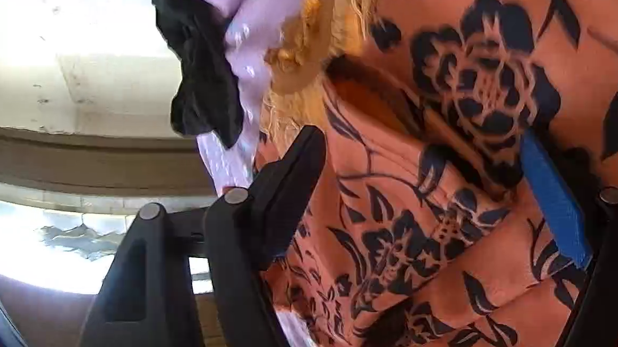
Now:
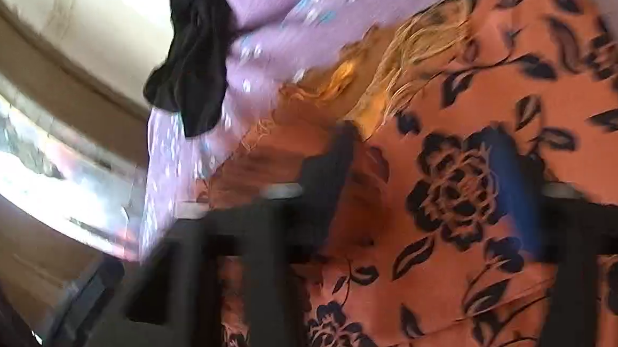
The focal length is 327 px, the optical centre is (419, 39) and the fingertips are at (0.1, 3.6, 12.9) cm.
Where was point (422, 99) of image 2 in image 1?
out of view
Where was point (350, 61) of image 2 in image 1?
out of view
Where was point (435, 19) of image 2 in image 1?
out of view
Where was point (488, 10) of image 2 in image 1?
out of view
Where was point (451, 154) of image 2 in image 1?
[449, 52]
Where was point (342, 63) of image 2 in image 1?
out of view
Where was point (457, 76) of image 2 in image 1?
out of view
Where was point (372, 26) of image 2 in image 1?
out of view
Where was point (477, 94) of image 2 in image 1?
out of view
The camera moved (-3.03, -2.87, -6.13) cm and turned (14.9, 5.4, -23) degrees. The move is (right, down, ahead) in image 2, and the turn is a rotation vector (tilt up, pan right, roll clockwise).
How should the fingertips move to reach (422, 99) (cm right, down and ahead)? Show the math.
Match in image 1: out of view, so can't triangulate
Depth by eye ≈ 22.1 cm
Right of the camera = (x - centre x) * depth / focal length = (422 - 419) * 22.1 / 327 = 0.2 cm
Down from the camera = (y - centre y) * depth / focal length = (99 - 39) * 22.1 / 327 = 4.1 cm
Offset = (right, down, depth) - fingertips = (0.2, 4.1, 22.1) - (0.1, 3.6, 12.9) = (0.1, 0.5, 9.2) cm
Between the fingers? no
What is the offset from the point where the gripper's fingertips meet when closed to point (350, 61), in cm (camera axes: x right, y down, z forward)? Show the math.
Match in image 1: out of view, so can't triangulate
Depth by eye ≈ 29.7 cm
Right of the camera = (x - centre x) * depth / focal length = (350 - 419) * 29.7 / 327 = -6.3 cm
Down from the camera = (y - centre y) * depth / focal length = (61 - 39) * 29.7 / 327 = 2.0 cm
Offset = (right, down, depth) - fingertips = (-6.3, 2.0, 29.7) - (0.1, 3.6, 12.9) = (-6.4, -1.6, 16.8) cm
Between the fingers? no
